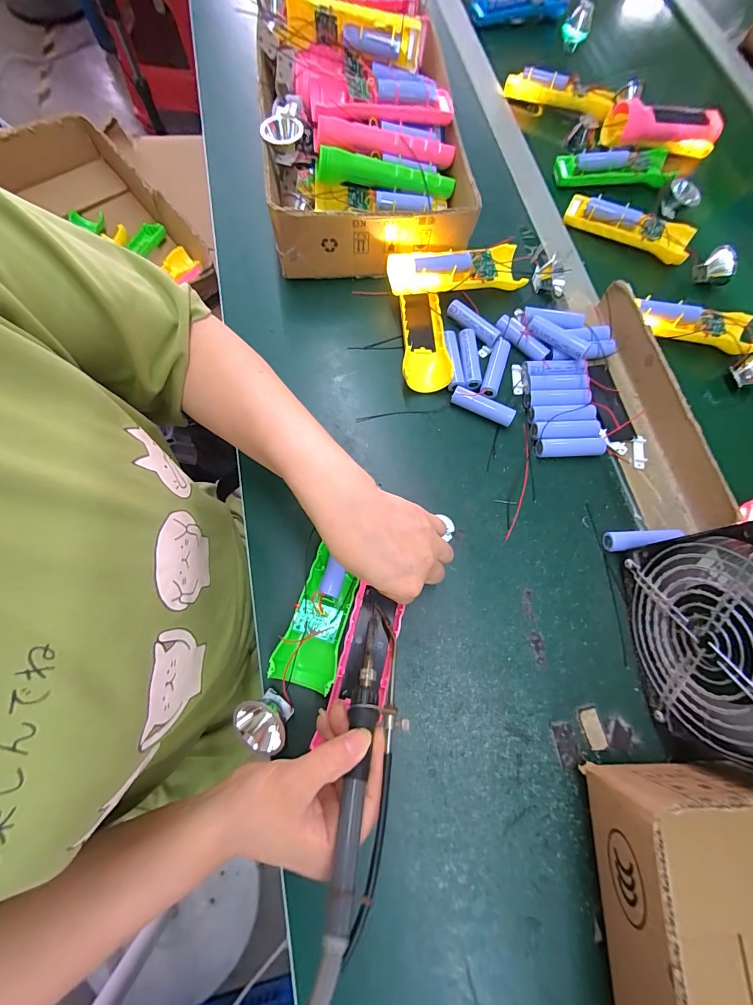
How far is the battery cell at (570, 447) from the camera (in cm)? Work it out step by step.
Edges: (534, 449), (607, 446)
Actual size ≈ 7.3 cm
Apparent size = √((607 - 534)² + (449 - 446)²) = 73 px
Focal length ≈ 370 px
Depth = focal length × actual size / apparent size = 370 × 7.3 / 73 = 37.0 cm
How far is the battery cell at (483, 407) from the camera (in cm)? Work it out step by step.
Edges: (452, 392), (513, 420)
Actual size ≈ 6.9 cm
Apparent size = √((513 - 452)² + (420 - 392)²) = 67 px
Depth = focal length × actual size / apparent size = 370 × 6.9 / 67 = 38.1 cm
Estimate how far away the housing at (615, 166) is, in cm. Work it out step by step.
Edges: (553, 175), (679, 174)
Actual size ≈ 16.8 cm
Apparent size = √((679 - 553)² + (175 - 174)²) = 126 px
Depth = focal length × actual size / apparent size = 370 × 16.8 / 126 = 49.3 cm
